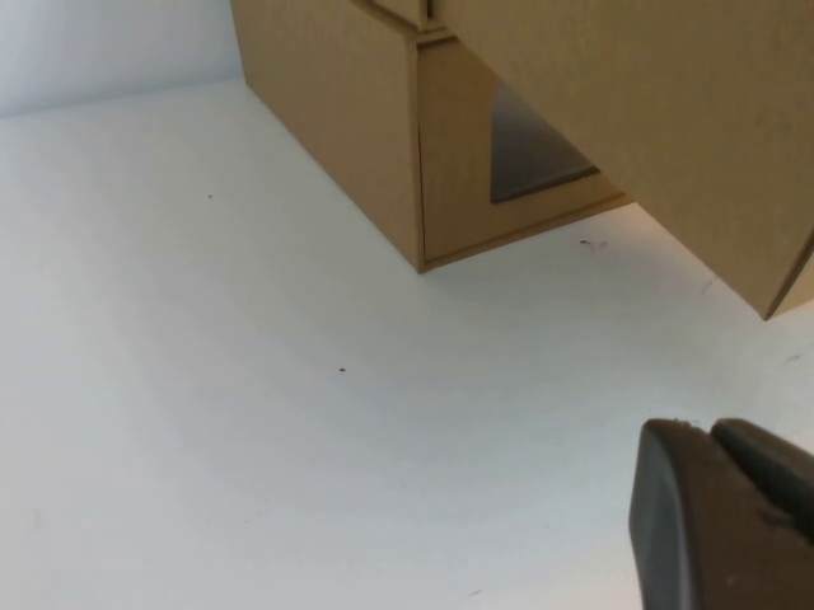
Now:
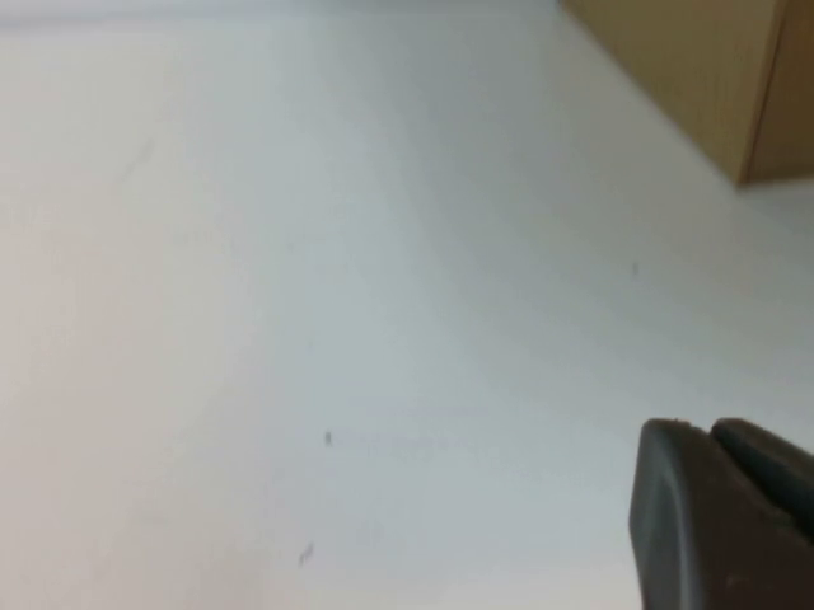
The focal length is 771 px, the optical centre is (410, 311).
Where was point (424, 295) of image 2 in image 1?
[165, 444]
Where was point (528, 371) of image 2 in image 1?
[271, 502]
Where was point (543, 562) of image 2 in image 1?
out of view
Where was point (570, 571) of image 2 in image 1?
out of view
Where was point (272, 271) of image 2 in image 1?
[4, 449]
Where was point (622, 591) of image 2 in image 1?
out of view
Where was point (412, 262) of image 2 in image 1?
[150, 410]
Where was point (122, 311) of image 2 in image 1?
out of view
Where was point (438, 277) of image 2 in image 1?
[177, 422]
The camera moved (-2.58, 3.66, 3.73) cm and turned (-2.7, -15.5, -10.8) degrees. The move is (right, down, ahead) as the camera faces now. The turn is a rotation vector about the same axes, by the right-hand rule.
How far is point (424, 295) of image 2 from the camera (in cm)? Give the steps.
Same point in image 1: (165, 444)
Lens distortion: small
Without the rotation = (165, 444) rotated by (2.7, 15.5, 10.8) degrees = (365, 375)
Disparity in y = 375 - 295 = 80 px
Pixels from centre = 375 - 311 = 64 px
Depth = (focal length * move down - pixels from centre * move ahead) / disparity = (771 * 3.66 - 64 * 3.73) / 80 = (2821.86 - 238.72) / 80 = 2583.14 / 80 = 32.3 cm
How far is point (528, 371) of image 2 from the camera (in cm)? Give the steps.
Same point in image 1: (271, 502)
Lens distortion: small
Without the rotation = (271, 502) rotated by (2.7, 15.5, 10.8) degrees = (451, 452)
Disparity in y = 452 - 371 = 81 px
Pixels from centre = 452 - 311 = 141 px
Depth = (focal length * move down - pixels from centre * move ahead) / disparity = (771 * 3.66 - 141 * 3.73) / 81 = (2821.86 - 525.93) / 81 = 2295.93 / 81 = 28.3 cm
